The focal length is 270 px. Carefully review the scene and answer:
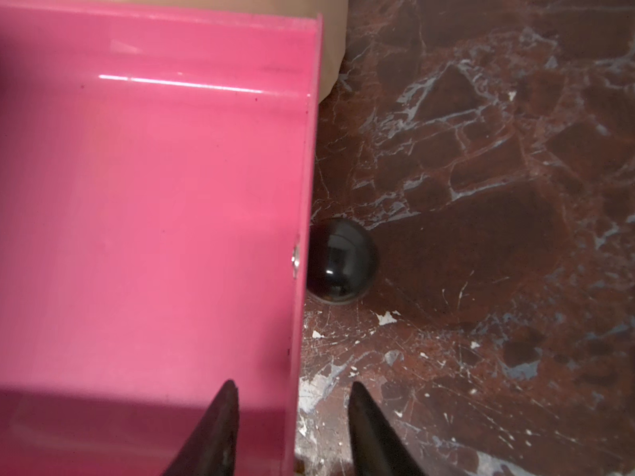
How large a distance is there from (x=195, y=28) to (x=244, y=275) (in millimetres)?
103

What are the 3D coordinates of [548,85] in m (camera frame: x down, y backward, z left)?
(-0.094, -0.194, -0.151)

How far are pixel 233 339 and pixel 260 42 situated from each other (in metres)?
0.126

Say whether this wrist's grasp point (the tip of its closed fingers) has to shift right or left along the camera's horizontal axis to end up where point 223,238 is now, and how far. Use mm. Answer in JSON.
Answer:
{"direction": "left", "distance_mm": 36}

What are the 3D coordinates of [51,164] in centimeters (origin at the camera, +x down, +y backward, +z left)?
(-3.4, -11.9, 13.1)

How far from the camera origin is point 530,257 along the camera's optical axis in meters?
0.177

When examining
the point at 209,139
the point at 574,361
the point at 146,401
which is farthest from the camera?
the point at 574,361

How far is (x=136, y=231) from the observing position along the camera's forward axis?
0.119 metres

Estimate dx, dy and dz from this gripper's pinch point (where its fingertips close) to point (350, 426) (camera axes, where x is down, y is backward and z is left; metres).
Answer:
(0.010, 0.000, -0.020)

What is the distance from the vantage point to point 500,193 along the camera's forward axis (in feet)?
0.616

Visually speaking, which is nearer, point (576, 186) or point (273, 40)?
point (273, 40)

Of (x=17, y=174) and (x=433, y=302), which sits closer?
(x=17, y=174)

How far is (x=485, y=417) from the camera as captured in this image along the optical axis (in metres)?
0.166

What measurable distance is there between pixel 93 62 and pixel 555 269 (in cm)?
27.6

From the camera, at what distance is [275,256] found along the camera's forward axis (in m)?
0.125

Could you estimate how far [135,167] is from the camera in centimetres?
12.4

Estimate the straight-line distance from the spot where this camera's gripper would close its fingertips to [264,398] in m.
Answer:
0.026

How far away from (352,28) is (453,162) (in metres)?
0.143

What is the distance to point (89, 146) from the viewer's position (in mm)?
123

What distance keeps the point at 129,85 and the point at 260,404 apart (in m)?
0.162

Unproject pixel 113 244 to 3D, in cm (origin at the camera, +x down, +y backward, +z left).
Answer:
(0.3, -11.6, 9.6)

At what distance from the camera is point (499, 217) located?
185mm

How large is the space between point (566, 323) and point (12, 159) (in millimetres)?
306

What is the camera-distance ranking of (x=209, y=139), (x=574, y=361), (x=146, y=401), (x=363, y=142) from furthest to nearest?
(x=363, y=142) → (x=574, y=361) → (x=209, y=139) → (x=146, y=401)

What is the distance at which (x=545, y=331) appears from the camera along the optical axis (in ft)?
0.553

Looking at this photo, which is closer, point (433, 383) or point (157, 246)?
point (157, 246)

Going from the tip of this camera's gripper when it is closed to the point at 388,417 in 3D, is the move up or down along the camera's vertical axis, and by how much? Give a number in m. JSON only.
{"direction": "down", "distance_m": 0.056}
